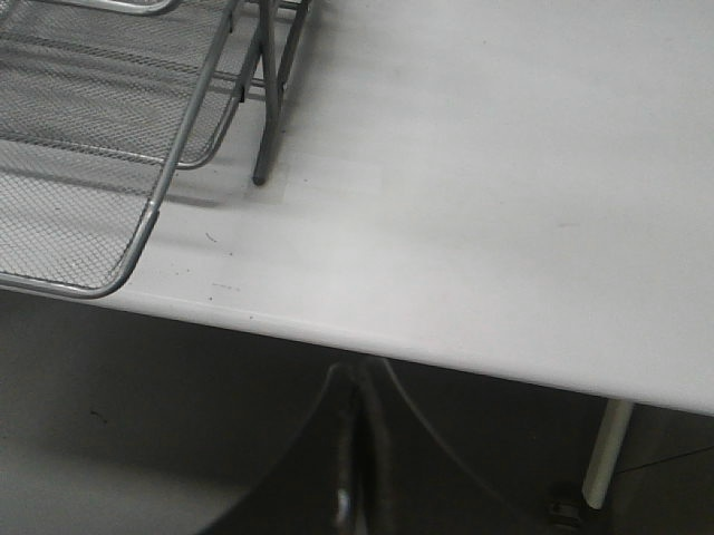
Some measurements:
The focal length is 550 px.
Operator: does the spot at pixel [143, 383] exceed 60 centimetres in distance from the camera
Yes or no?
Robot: Yes.
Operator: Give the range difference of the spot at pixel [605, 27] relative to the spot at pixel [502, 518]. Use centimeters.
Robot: 48.1
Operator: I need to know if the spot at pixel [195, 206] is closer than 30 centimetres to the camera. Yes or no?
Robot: No.
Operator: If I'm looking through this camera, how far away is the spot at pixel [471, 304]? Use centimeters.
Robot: 39.6
